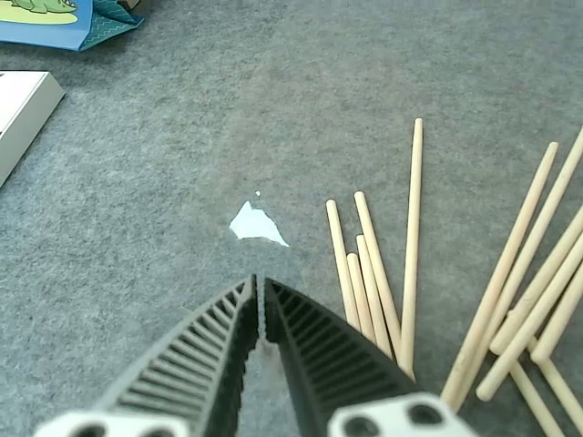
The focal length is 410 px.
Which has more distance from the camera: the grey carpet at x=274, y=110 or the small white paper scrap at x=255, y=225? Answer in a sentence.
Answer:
Comparing how far the small white paper scrap at x=255, y=225 and the grey carpet at x=274, y=110 are from the camera, the farther is the grey carpet.
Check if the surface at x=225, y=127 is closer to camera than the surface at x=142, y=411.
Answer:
No
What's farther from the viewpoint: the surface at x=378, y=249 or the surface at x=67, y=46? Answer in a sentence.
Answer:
Measured from the camera, the farther of the surface at x=378, y=249 and the surface at x=67, y=46 is the surface at x=67, y=46.
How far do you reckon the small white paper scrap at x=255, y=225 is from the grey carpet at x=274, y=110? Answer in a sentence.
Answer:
The Euclidean distance from the small white paper scrap at x=255, y=225 to the grey carpet at x=274, y=110 measures 9.6 centimetres.
